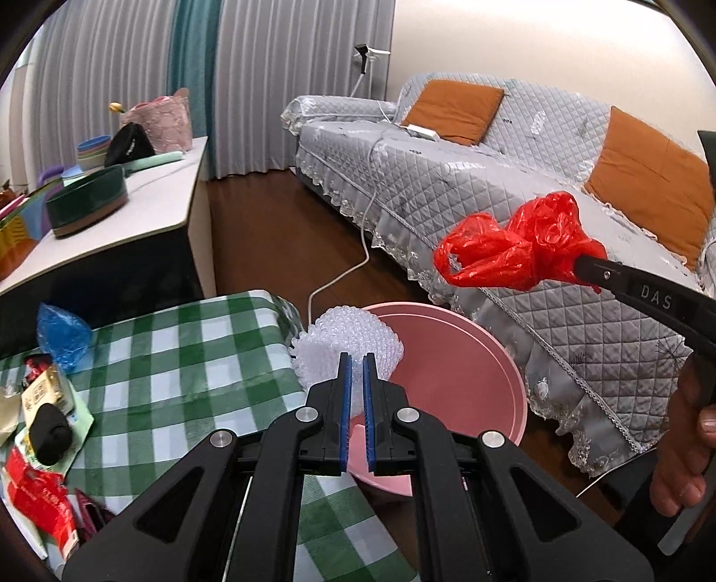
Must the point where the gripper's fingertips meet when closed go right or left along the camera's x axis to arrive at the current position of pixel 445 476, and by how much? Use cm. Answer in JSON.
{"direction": "right", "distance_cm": 2.1}

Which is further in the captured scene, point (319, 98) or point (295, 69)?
point (295, 69)

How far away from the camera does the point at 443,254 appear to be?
0.511 ft

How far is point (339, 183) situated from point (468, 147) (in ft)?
1.876

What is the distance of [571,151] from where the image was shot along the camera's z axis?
2.409ft

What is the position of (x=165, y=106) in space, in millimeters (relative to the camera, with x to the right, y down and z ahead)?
(-525, -506, 481)

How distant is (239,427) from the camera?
0.179m

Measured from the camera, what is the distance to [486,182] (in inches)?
19.39

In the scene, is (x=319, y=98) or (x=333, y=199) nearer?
(x=333, y=199)

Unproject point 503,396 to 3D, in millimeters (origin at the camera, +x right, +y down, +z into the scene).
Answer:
(178, 129, 287)

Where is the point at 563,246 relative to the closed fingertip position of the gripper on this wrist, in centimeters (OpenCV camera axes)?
(14.2, -6.6, 2.0)

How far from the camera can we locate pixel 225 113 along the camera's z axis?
148.6 centimetres

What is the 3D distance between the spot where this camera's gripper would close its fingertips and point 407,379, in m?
0.322

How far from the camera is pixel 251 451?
0.217 ft

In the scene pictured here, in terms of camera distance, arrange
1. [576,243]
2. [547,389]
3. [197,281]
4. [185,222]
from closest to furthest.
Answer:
[576,243]
[185,222]
[197,281]
[547,389]

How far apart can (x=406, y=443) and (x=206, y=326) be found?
0.824 ft

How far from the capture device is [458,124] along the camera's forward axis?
1.050 m

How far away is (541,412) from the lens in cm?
43.7

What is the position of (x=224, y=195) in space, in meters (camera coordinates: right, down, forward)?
(-0.835, -0.604, 1.507)

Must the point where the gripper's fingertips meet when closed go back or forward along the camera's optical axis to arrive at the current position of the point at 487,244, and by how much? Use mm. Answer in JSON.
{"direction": "forward", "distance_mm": 28}

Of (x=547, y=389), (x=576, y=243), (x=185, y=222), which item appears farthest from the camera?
(x=547, y=389)

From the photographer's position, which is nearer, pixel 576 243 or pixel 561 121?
pixel 576 243

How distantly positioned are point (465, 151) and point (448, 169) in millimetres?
370

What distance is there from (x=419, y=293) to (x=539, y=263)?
2.313 ft

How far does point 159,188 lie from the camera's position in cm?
32.8

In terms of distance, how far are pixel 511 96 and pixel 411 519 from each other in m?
1.549

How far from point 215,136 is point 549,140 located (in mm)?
2011
